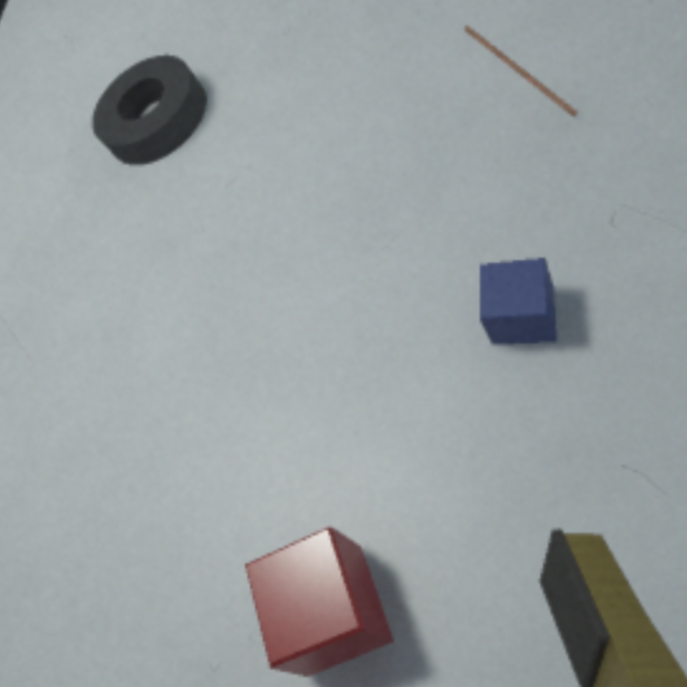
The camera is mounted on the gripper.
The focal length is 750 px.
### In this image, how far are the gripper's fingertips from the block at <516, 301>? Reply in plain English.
The straight-line distance between the gripper tips and the block at <516, 301> is 17.0 centimetres.

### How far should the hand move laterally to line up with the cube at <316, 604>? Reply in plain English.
Centering the tool tip on the cube at <316, 604> calls for a sideways translation of 1.7 centimetres to the right.

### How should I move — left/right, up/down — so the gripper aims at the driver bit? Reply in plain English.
Depth aside, aligning with the driver bit needs a move of 11.8 centimetres to the right and 2.1 centimetres up.

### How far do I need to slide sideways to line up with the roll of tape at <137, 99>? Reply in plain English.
Relative to the jaws, the side-to-side position of the roll of tape is 7.7 centimetres to the left.

